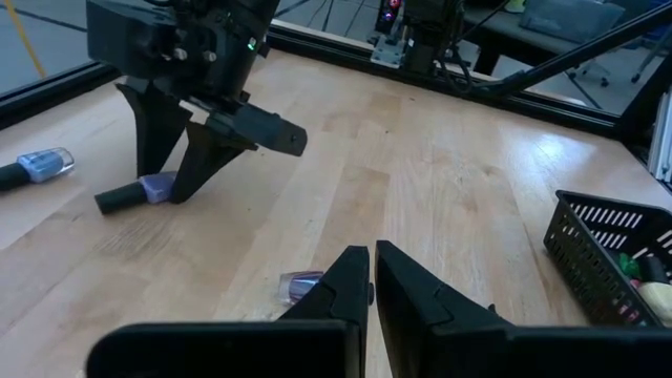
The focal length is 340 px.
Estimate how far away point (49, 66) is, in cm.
207.4
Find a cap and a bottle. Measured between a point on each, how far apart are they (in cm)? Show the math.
Cap: at (127, 195), depth: about 25.5 cm
Bottle: at (38, 166), depth: about 25.4 cm
Difference across the image: about 7.1 cm
Depth difference = 25.5 - 25.4 = 0.1 cm
Total distance = sqrt(difference across the image^2 + depth difference^2) = sqrt(7.1^2 + 0.1^2) = 7.1 cm
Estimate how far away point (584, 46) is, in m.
0.520
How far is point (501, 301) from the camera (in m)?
0.260
